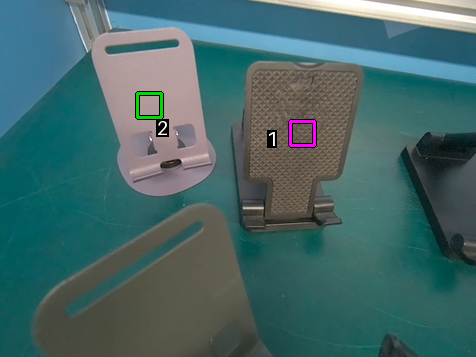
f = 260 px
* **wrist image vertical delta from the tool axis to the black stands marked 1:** up: 5.2 centimetres
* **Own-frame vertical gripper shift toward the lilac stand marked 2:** up
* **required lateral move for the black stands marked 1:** right
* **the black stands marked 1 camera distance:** 15.7 centimetres
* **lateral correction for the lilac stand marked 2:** left
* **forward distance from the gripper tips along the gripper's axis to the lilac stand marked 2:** 11.5 centimetres
